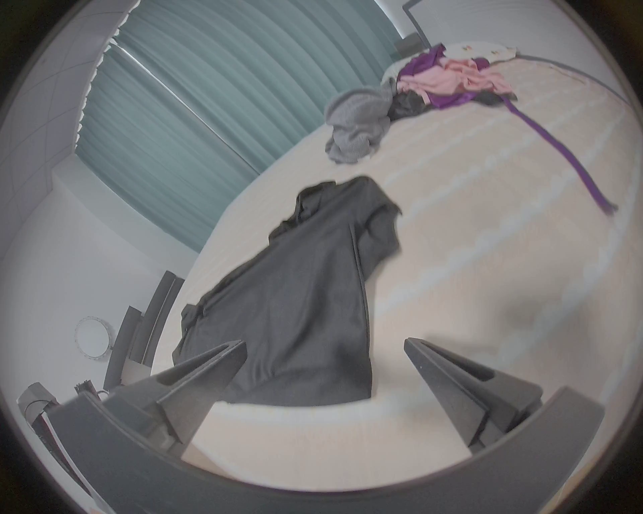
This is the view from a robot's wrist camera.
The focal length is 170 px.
> Which is further off, point (x=294, y=357) or point (x=369, y=348)?
Point (x=294, y=357)
> Which is further off, point (x=398, y=245) or point (x=363, y=173)?
Point (x=363, y=173)
> Which is further off, point (x=215, y=118) or point (x=385, y=243)?
Point (x=215, y=118)
> What is the true 3D distance from point (x=369, y=348) to point (x=294, y=357)?
3.1 inches
> Compute the depth of point (x=216, y=308) in camera coordinates.
12.5 inches
